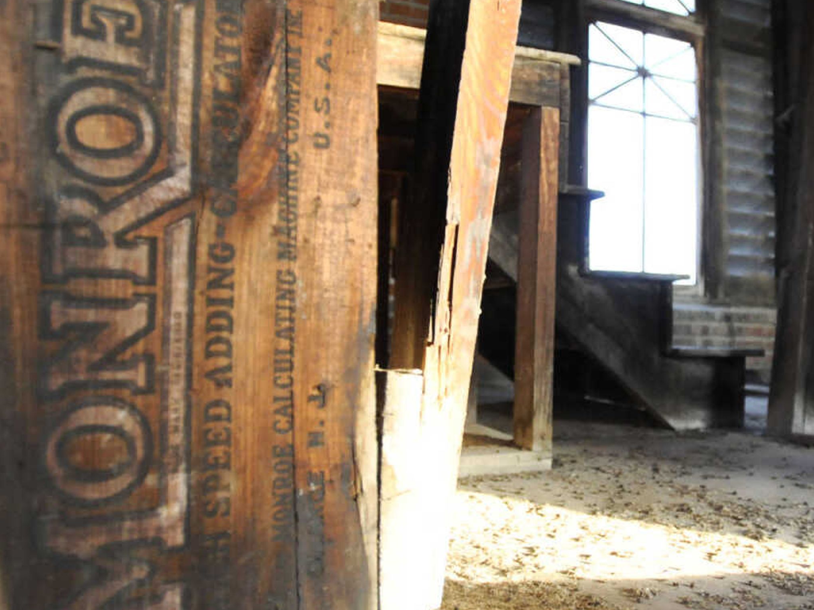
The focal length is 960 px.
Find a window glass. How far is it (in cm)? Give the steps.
Pixel: (641, 151)
Endpoints: (635, 31), (650, 271)
Span in the image = √((650 - 635)² + (271 - 31)²) = 240 px
Real span ≈ 113.7 cm
Distance from the camera = focal length · real span / span in the image = 960 · 113.7 / 240 = 454.8 cm
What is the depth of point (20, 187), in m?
1.23
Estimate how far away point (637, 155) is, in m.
4.50
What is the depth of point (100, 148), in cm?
125.7
